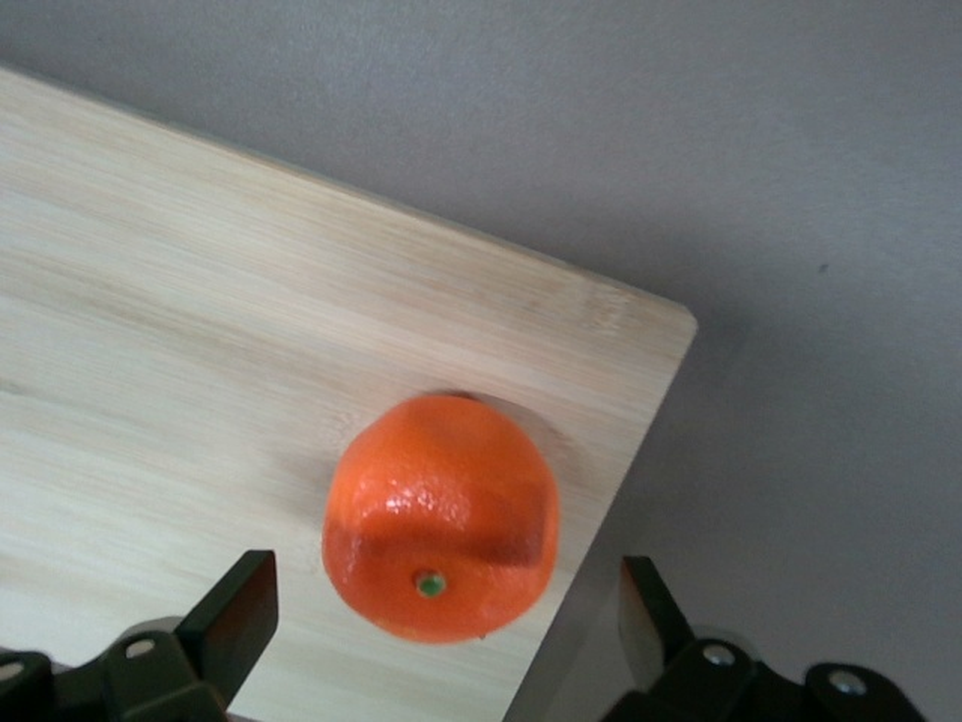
Horizontal move in the image needed to bring the orange near (439, 545) to the pale board near (215, 309): left.
The way the orange near (439, 545) must go, vertically in the frame, to land at the pale board near (215, 309) is up.
